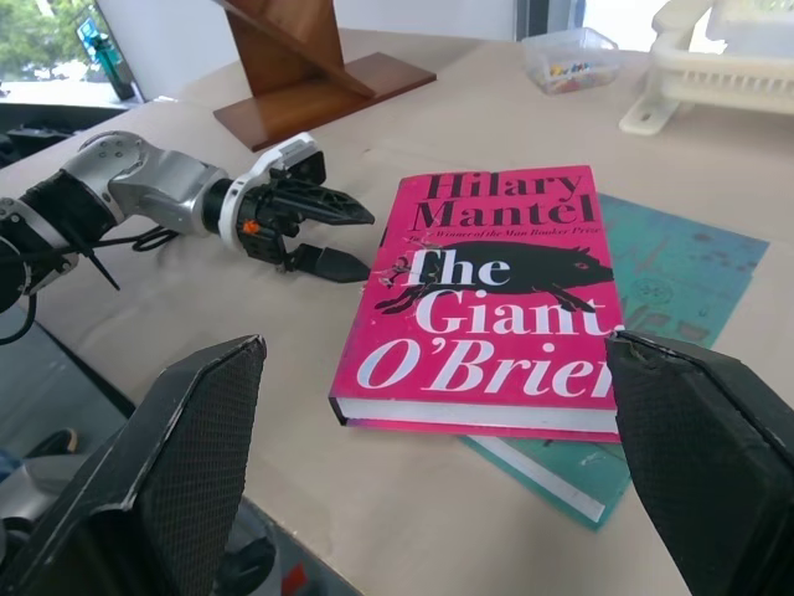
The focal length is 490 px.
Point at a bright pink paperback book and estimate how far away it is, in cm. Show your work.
Pixel: (489, 309)
Endpoints: (362, 299), (617, 304)
Apparent size = √((617 − 362)² + (304 − 299)²) = 255 px
Physical size ≈ 15.1 cm
Depth = focal length × physical size ÷ apparent size = 490 × 15.1 ÷ 255 = 29.0 cm
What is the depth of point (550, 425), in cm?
24.4
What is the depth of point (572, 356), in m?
0.249
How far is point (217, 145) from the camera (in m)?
0.636
